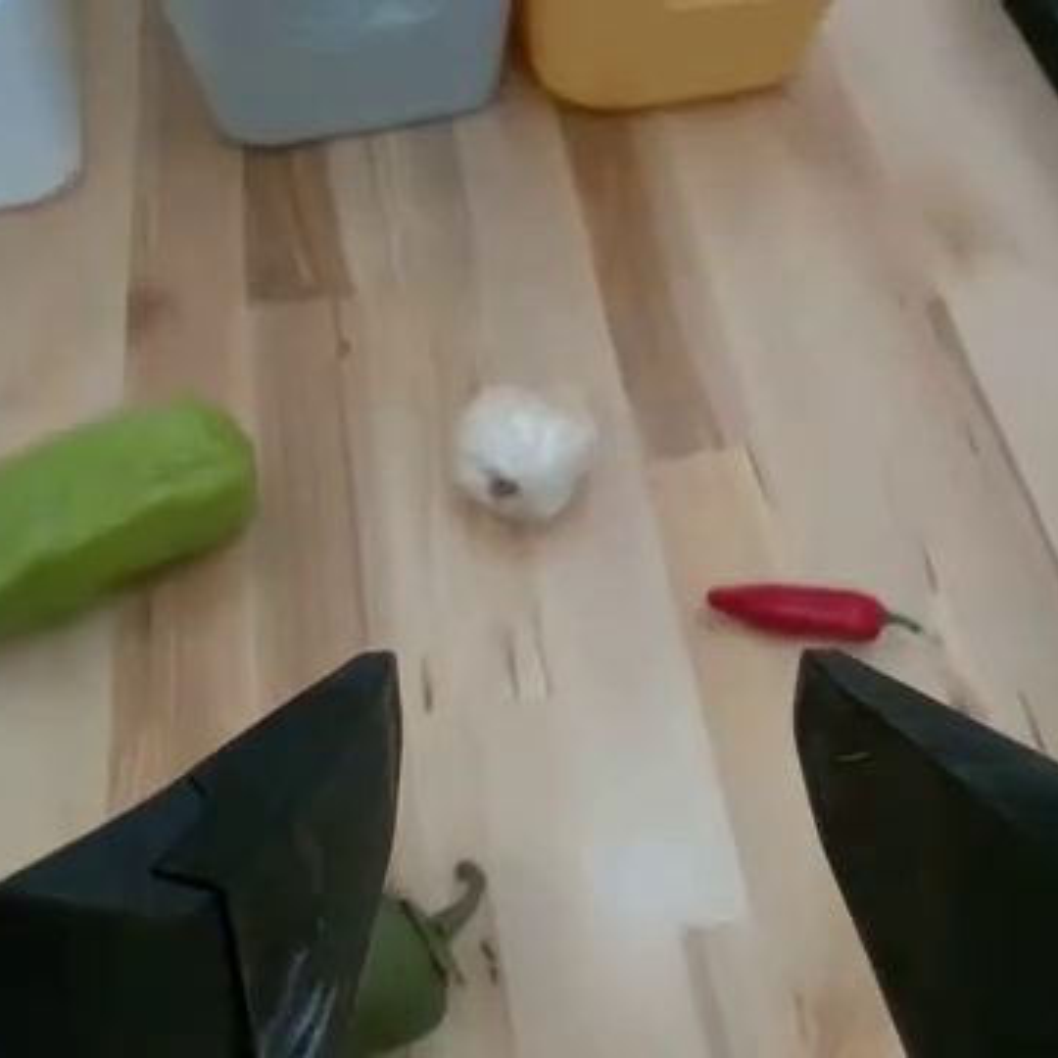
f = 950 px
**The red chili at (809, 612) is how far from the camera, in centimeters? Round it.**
approx. 29 cm

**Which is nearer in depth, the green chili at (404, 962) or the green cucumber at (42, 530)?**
the green chili

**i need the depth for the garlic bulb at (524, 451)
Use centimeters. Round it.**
approx. 28 cm

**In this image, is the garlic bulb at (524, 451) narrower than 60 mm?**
yes

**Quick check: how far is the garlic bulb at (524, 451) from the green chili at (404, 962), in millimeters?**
approx. 143 mm

